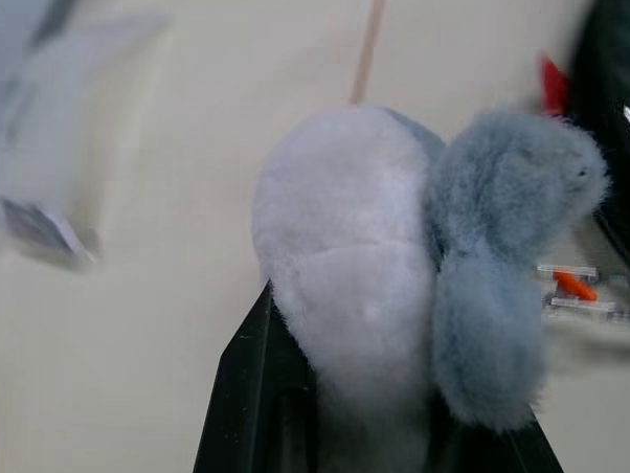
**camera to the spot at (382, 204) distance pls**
Estimated at 0.070 m.

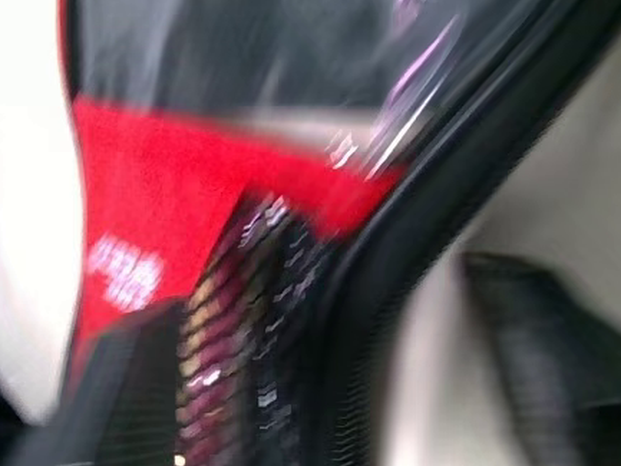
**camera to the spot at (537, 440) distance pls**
Estimated at 0.075 m.

